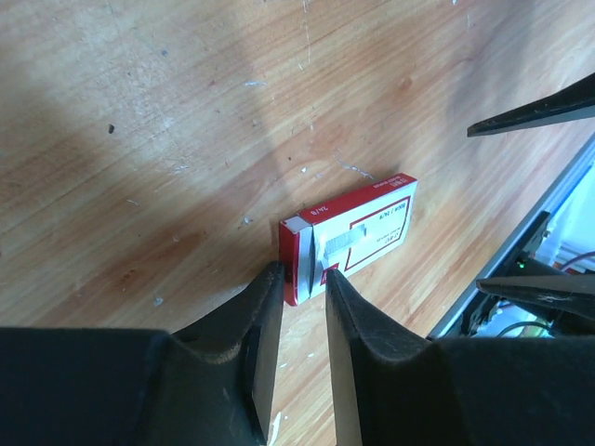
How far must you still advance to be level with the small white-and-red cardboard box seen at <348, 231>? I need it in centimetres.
1.6 centimetres.
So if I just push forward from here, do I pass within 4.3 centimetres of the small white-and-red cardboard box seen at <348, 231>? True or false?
True.
